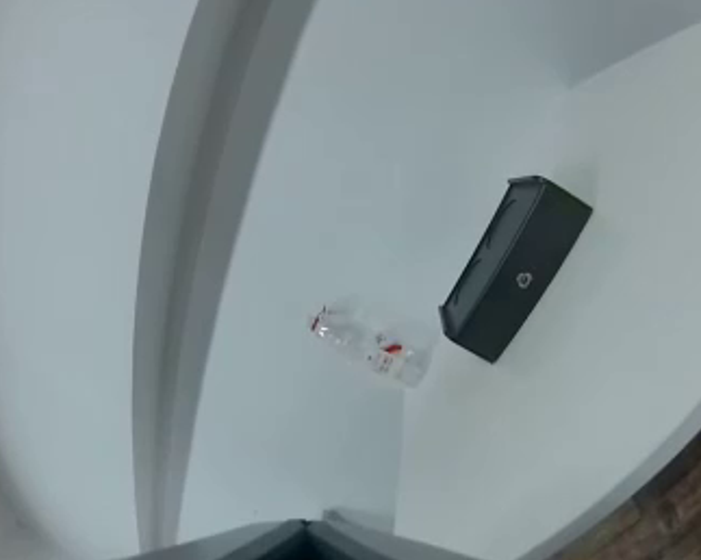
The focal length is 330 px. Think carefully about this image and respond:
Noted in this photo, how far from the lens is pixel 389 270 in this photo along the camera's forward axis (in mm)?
741

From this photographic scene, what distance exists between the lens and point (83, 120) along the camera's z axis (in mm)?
606

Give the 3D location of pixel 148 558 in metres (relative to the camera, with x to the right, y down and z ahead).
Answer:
(-0.049, 0.066, 0.051)

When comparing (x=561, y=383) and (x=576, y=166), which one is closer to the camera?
(x=561, y=383)

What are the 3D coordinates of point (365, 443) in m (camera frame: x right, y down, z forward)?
(0.053, 0.463, 0.861)

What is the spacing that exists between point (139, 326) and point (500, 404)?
31.92 inches

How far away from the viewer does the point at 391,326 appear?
76.9 cm

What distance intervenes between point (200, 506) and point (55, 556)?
2.292 m

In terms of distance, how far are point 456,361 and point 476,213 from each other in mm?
311

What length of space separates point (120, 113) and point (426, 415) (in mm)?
874

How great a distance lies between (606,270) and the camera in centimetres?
30.1

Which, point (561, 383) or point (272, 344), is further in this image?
point (272, 344)

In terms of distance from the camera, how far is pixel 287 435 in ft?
2.946

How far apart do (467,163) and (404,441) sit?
572mm

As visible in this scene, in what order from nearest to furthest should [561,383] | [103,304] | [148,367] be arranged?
1. [561,383]
2. [103,304]
3. [148,367]

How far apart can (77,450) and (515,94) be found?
1810 mm

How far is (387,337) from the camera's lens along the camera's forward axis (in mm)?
746

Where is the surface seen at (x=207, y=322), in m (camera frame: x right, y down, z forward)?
(-0.394, 0.106, 0.849)

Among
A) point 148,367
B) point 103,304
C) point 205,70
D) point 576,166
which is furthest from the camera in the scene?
point 148,367

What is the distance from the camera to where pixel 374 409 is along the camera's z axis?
2.720ft

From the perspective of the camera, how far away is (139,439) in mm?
879

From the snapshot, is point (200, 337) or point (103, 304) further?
point (200, 337)

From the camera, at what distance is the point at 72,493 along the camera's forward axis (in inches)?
42.62
